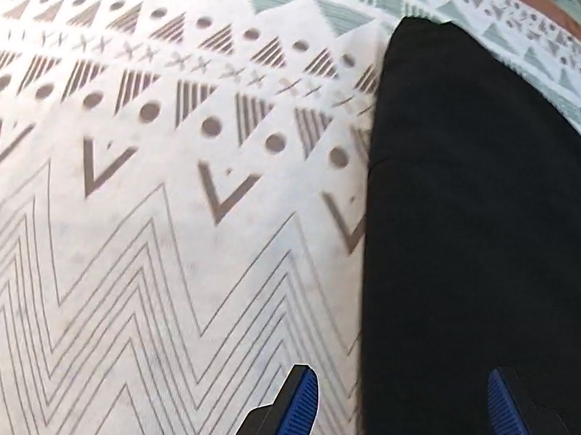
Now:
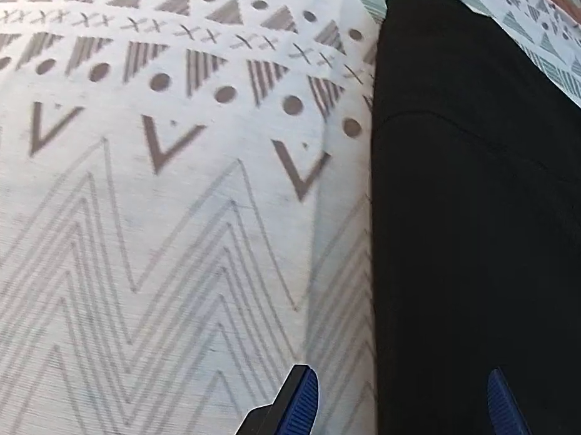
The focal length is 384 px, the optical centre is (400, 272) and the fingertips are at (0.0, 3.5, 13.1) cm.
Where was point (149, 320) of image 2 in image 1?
[215, 362]
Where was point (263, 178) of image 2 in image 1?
[316, 230]
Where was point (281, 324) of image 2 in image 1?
[335, 366]
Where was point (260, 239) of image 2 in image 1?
[315, 288]
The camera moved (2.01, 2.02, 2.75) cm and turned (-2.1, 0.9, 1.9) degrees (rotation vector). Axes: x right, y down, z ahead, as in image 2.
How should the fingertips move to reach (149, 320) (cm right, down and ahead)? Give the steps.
Match in image 1: (215, 362)
Lens distortion: too large to triangulate
Estimated depth ~ 14.6 cm
Right of the camera ~ -11.4 cm
Down from the camera ~ 2.2 cm
From the fingertips = (right, down, depth) - fingertips = (-11.4, 2.2, 14.6) - (0.0, 3.5, 13.1) = (-11.4, -1.3, 1.5) cm
Would closing now pinch that exact spot? no
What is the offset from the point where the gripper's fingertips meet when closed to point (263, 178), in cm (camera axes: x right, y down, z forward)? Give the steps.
Match in image 1: (316, 230)
Lens distortion: too large to triangulate
Estimated depth ~ 19.9 cm
Right of the camera ~ -7.6 cm
Down from the camera ~ -5.2 cm
From the fingertips = (right, down, depth) - fingertips = (-7.6, -5.2, 19.9) - (0.0, 3.5, 13.1) = (-7.6, -8.7, 6.8) cm
Would closing now pinch that exact spot? no
